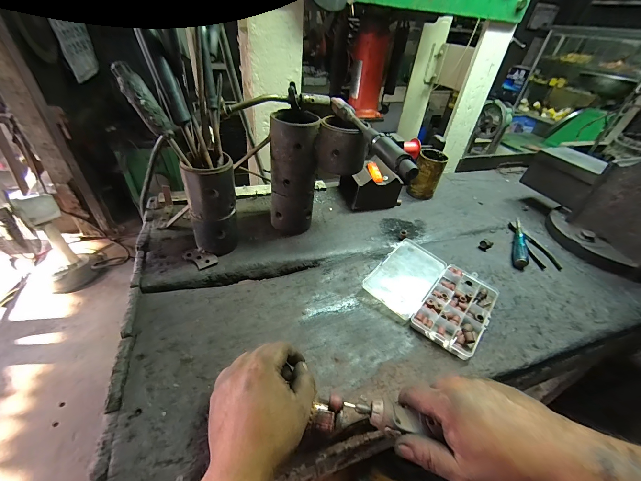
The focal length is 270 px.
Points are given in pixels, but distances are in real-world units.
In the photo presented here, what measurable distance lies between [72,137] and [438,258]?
1827 millimetres

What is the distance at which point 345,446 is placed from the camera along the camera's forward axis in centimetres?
34.3

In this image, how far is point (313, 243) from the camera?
0.580 m

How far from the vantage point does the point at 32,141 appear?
143.2cm

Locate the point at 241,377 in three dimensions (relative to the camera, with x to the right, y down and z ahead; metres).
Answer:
(-0.082, 0.142, 0.285)

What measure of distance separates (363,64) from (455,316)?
772 mm

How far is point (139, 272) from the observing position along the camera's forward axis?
18.83 inches

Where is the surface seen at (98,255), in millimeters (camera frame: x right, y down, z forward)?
(-1346, 92, 1668)

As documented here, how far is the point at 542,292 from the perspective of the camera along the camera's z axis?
0.535 metres

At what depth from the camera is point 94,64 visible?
1.810 metres

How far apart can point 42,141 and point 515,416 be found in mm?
2104

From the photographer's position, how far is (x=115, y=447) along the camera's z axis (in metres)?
0.295

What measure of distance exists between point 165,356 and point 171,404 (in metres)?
0.065

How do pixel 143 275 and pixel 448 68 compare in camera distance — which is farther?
pixel 448 68

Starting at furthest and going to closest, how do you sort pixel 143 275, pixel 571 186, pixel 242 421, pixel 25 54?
pixel 25 54
pixel 571 186
pixel 143 275
pixel 242 421

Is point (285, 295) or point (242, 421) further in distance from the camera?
point (285, 295)

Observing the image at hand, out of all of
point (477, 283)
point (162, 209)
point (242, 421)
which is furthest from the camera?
point (162, 209)

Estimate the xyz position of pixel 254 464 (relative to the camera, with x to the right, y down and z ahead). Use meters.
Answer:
(-0.058, 0.198, 0.243)

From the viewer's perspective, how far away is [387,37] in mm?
843

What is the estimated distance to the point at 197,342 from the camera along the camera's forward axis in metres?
0.397

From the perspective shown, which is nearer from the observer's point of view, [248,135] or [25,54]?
[248,135]

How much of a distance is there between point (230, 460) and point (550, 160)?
0.930m

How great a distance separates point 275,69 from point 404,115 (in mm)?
712
